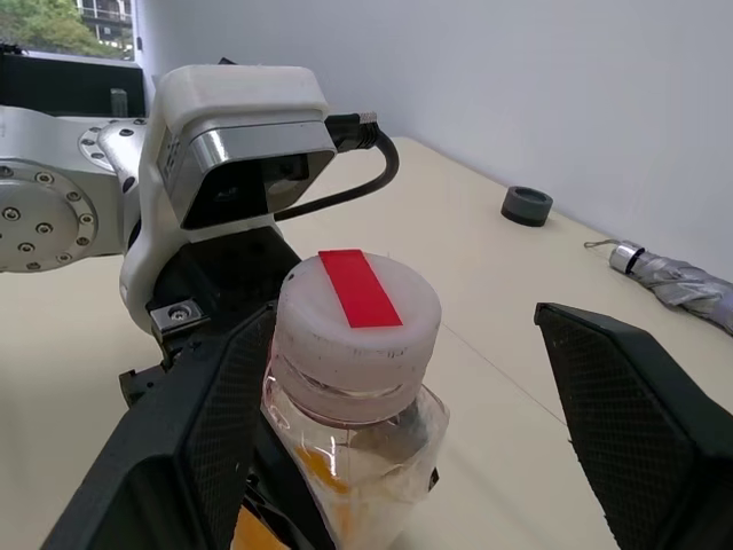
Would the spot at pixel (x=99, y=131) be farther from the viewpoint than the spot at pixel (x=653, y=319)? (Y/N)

N

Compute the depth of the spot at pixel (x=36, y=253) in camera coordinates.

19.2 centimetres, roughly.

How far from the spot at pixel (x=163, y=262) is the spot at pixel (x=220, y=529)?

Looks like 12.3 centimetres.

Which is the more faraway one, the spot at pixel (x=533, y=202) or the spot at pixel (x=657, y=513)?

The spot at pixel (x=533, y=202) is the more distant one.

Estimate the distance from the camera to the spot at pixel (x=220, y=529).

Maybe 6.7 centimetres.

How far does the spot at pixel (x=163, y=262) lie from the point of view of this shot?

The camera is 16.9 centimetres from the spot at pixel (x=163, y=262).

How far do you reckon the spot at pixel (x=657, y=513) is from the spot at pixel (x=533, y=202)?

I'd say 59.4 centimetres.

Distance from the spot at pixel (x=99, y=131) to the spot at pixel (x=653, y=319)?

Around 51.2 centimetres, point to point.

